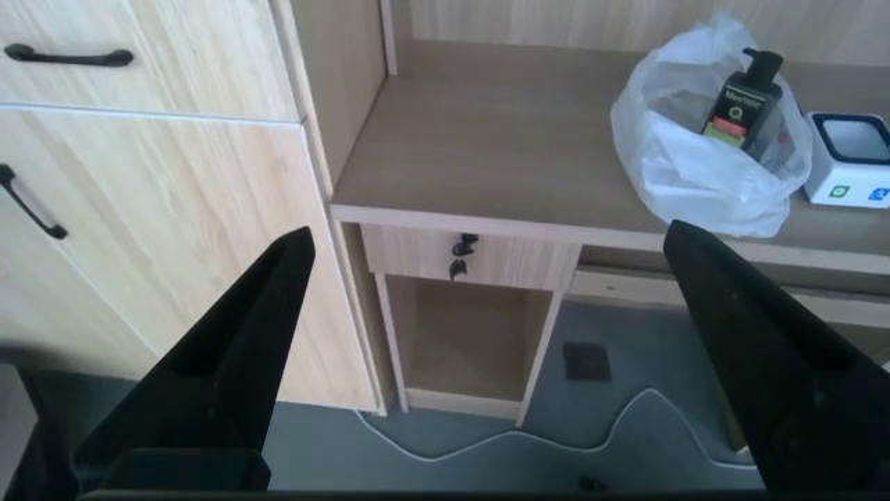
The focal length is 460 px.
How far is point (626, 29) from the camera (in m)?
0.728
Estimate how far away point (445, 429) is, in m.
0.994
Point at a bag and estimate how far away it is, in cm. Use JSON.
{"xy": [702, 185], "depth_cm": 45.6}
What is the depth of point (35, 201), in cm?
57.5
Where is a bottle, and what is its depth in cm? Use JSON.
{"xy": [748, 96], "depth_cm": 53.4}
